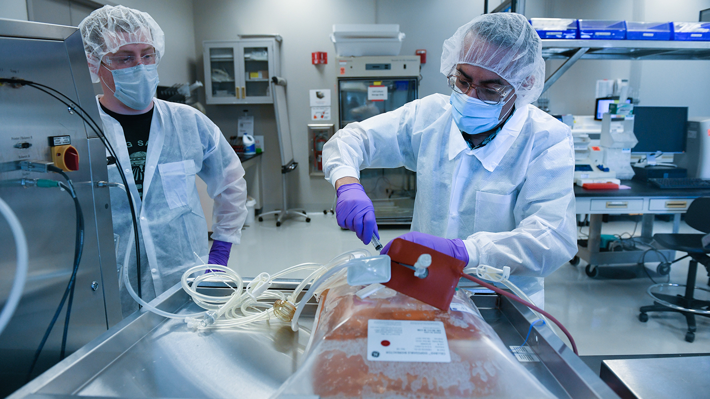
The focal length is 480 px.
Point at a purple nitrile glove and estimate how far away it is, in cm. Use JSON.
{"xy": [435, 244], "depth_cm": 94.4}
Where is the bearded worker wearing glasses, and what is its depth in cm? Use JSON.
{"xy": [160, 159], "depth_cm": 146.4}
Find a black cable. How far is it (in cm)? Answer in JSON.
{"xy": [69, 285], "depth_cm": 86.8}
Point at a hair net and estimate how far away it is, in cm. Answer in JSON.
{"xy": [500, 52], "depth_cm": 115.7}
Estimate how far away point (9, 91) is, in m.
0.77
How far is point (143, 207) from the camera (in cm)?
141.8
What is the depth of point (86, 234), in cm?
90.9
